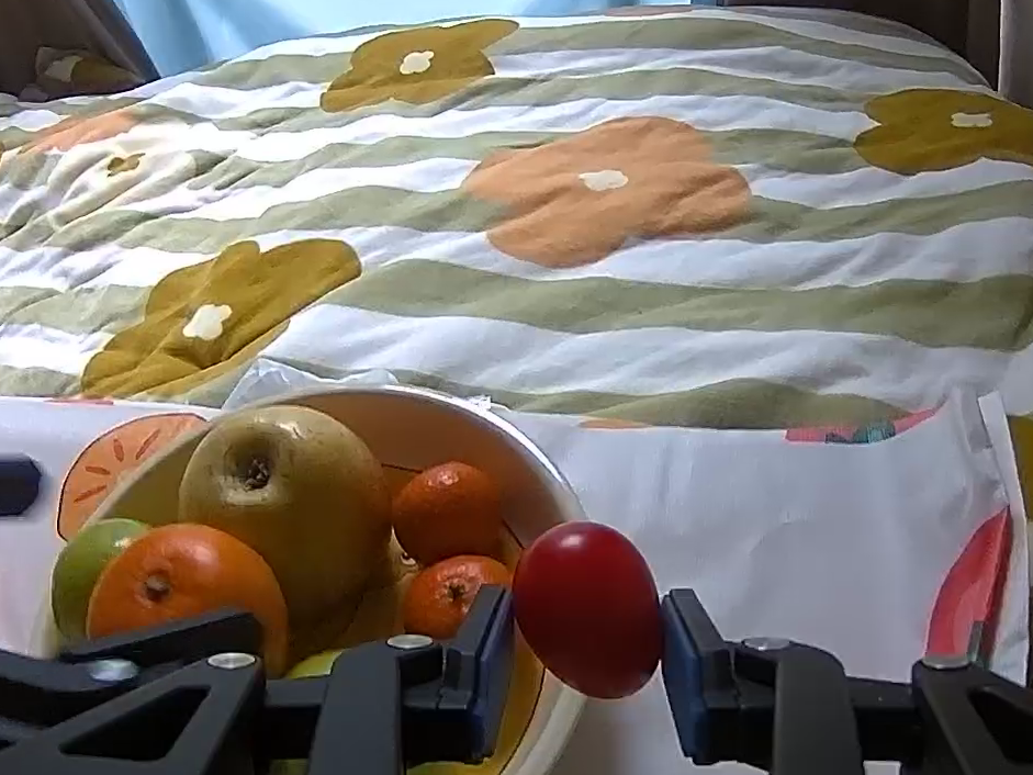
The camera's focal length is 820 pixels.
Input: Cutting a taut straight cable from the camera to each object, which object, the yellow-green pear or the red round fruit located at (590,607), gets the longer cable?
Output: the yellow-green pear
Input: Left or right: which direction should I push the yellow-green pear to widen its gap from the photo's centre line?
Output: left
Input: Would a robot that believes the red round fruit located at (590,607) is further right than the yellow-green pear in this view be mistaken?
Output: no
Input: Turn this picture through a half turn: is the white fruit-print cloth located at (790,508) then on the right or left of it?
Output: left
